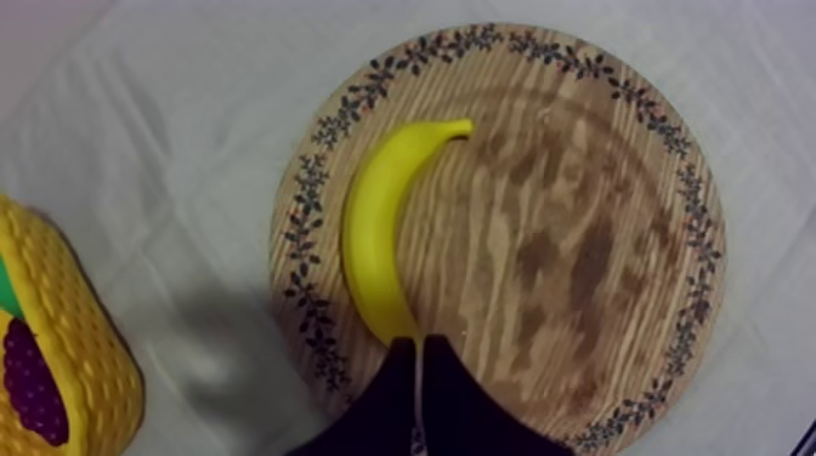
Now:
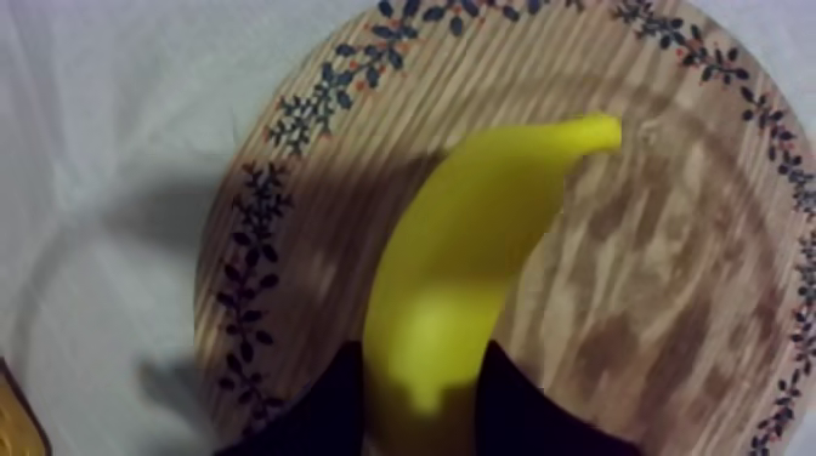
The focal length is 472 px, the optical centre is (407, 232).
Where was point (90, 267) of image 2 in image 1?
[191, 236]
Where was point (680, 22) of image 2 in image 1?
[557, 45]
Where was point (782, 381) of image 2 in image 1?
[690, 278]
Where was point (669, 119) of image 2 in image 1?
[557, 106]
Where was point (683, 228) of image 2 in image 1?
[577, 173]
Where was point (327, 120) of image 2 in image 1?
[346, 128]
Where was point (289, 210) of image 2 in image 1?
[327, 180]
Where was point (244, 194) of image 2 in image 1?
[301, 173]
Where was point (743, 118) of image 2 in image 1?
[612, 97]
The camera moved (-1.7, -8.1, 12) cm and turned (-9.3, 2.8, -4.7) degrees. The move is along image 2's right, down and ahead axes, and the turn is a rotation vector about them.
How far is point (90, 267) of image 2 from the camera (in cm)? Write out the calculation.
Match in image 1: (191, 236)
Lens distortion: too large to triangulate
Estimated depth ~ 19.6 cm
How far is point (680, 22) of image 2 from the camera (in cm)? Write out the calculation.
Match in image 1: (557, 45)
Lens distortion: too large to triangulate
Estimated depth ~ 17.5 cm
